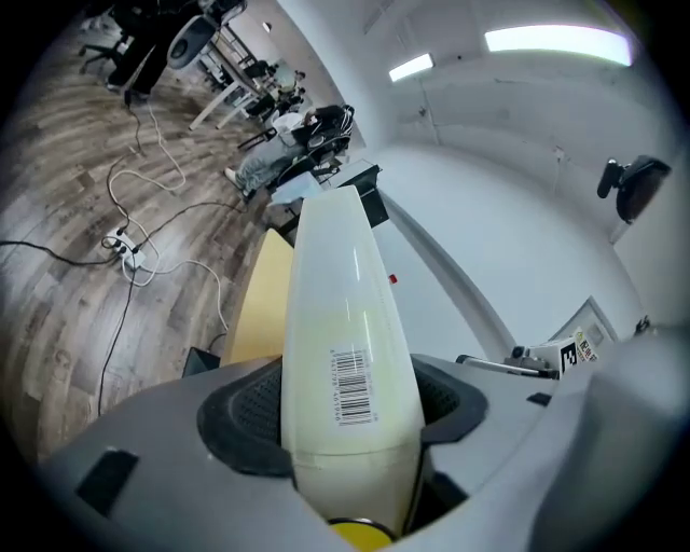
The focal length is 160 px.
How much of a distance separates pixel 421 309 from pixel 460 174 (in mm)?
1895

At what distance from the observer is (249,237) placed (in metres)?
1.382

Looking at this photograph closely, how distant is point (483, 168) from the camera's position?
1.526 metres

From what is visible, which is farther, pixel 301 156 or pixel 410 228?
pixel 410 228

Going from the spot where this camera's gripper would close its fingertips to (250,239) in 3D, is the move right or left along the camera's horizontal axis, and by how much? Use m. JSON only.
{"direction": "left", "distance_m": 0.895}

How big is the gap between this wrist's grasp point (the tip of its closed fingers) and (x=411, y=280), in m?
1.413

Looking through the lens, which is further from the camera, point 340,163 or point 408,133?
point 340,163

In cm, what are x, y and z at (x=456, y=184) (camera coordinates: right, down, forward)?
(134.0, -108.7, 160.4)

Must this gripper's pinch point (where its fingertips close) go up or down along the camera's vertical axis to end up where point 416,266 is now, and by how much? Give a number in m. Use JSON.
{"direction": "up", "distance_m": 0.126}

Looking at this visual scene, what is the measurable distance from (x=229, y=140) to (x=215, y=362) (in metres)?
2.691

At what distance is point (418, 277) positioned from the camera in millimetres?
1380

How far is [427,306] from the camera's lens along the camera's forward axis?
120.6cm

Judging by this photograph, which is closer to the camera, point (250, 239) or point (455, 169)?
point (250, 239)

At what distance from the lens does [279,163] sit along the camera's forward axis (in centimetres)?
144.9

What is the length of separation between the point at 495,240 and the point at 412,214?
2.924 feet

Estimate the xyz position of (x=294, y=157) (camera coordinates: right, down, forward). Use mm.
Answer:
(-506, -1166, 1387)

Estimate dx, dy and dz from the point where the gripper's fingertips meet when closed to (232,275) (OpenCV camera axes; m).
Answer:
(-0.813, -0.047, 0.916)

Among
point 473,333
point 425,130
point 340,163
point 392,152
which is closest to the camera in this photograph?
point 473,333

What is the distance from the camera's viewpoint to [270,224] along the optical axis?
72.43 inches

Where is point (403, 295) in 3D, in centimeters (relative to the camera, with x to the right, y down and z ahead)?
(50.2, 18.5, 135.6)

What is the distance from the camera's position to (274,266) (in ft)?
1.144

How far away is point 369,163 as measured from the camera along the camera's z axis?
9.150 feet

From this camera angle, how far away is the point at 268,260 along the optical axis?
0.342 metres

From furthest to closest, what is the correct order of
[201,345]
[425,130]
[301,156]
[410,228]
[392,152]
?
[392,152] > [425,130] > [410,228] > [301,156] > [201,345]

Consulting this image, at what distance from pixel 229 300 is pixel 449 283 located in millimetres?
1630

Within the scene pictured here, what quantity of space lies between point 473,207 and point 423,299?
1.091 m

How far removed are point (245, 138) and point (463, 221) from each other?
3.539 meters
